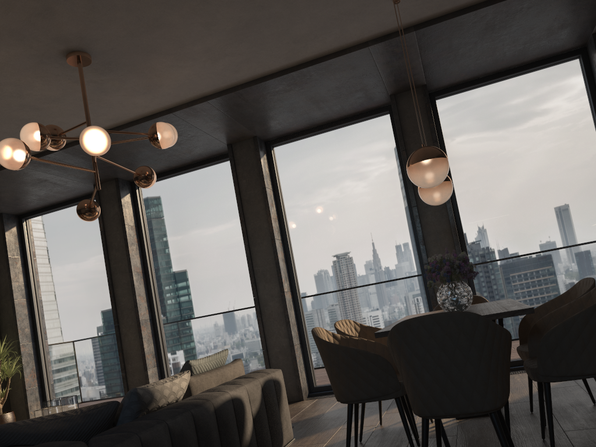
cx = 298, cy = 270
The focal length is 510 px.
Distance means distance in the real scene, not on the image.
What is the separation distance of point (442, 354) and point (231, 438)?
1.24 meters

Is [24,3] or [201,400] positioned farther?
[24,3]

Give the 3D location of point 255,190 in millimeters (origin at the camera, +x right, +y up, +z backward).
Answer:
(-481, 912, -5859)

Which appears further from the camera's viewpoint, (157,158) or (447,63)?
(157,158)

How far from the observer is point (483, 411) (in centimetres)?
214

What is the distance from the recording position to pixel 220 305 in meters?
6.27

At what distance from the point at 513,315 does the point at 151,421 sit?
1.74 meters

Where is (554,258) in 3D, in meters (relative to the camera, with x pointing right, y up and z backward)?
(2.56, 0.12, -5.11)

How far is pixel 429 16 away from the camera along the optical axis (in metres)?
4.06

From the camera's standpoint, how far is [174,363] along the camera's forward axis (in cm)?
645

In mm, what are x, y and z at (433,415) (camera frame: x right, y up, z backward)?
(583, -626, -2214)

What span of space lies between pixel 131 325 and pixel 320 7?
4.31m

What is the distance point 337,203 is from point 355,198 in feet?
0.70

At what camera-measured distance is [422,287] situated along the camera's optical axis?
217 inches

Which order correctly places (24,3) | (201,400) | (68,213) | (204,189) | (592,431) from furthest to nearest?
(68,213) > (204,189) > (24,3) > (592,431) > (201,400)

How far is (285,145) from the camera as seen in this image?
6044 mm

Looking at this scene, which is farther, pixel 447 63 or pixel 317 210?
pixel 317 210

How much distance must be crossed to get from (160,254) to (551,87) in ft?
15.8

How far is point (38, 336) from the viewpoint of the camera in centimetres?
710

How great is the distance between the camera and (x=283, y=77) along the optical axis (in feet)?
14.9

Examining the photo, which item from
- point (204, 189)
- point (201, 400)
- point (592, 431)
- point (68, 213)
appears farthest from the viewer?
point (68, 213)

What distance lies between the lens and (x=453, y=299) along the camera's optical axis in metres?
3.13

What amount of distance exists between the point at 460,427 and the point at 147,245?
4597mm
